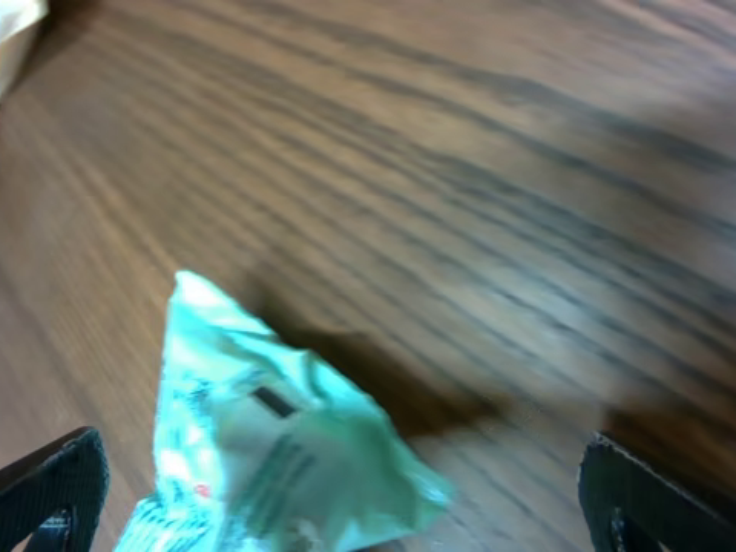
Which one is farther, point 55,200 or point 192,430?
point 55,200

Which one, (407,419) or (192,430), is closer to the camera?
(192,430)

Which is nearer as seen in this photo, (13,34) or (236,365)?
(236,365)

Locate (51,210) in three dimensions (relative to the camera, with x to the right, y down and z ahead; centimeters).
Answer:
(-12.9, -2.7, 19.4)

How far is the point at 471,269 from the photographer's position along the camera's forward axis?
0.386 feet

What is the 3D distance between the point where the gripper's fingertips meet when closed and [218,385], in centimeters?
3.1

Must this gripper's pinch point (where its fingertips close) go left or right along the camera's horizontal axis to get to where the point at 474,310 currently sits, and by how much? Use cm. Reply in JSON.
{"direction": "right", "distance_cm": 3.0}

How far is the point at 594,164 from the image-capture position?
4.15 inches

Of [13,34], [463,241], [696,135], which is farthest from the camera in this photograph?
[13,34]

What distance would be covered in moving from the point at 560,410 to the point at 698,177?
0.054 metres

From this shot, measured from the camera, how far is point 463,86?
11.7 cm

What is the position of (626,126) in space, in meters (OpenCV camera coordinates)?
(0.052, -0.030, 0.103)

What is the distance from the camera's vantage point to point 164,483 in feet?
0.341

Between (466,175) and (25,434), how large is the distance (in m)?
0.216

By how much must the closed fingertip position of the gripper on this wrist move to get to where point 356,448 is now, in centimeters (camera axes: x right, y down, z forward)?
(0.3, 0.3, 1.4)

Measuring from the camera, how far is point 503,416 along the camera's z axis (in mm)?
115

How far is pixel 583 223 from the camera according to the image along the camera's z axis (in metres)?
0.107

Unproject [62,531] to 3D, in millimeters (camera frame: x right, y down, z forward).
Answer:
(-51, 43, 80)

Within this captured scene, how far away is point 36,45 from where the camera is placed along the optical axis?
0.197 metres

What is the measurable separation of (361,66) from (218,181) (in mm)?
57

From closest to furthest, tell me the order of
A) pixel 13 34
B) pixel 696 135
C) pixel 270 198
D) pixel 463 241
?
pixel 696 135
pixel 463 241
pixel 270 198
pixel 13 34

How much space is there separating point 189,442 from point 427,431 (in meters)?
0.057

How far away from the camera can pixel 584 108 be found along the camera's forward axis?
0.348 feet

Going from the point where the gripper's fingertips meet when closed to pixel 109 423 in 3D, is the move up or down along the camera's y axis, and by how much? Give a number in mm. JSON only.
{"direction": "down", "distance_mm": 21}

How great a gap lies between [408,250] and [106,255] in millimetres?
120

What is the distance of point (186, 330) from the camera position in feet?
0.386

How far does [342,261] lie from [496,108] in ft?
0.174
